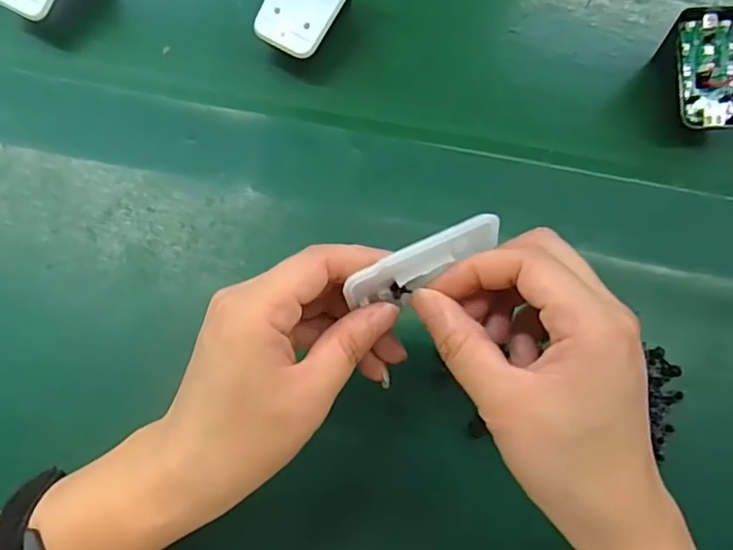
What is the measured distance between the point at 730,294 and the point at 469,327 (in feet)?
0.66

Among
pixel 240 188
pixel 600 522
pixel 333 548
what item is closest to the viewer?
pixel 600 522

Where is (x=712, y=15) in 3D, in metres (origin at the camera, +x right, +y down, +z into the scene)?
(0.199, -0.149, 0.355)

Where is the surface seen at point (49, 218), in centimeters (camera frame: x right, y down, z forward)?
(-18.2, -3.2, 32.6)

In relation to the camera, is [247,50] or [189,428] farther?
[247,50]

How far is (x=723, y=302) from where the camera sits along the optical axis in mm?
343

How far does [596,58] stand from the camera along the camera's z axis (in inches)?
15.21

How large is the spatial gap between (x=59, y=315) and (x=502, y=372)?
24.3 cm

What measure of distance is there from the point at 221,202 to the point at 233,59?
9.9 centimetres

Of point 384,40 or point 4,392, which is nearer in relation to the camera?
point 4,392

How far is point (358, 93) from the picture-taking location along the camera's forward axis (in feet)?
1.22

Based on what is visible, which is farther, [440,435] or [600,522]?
[440,435]

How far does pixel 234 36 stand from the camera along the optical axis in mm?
372

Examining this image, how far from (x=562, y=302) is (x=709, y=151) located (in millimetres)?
234

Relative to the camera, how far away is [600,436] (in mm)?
205

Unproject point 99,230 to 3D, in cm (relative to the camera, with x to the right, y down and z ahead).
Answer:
(-15.4, -2.5, 32.9)

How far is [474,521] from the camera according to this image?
292 millimetres

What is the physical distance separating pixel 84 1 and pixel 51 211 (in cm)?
15.1

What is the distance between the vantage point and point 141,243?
330 millimetres

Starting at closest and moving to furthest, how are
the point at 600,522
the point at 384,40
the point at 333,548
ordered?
1. the point at 600,522
2. the point at 333,548
3. the point at 384,40

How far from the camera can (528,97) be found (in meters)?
0.38

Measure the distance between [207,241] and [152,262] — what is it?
0.110 ft

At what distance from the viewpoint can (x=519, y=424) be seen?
8.54 inches
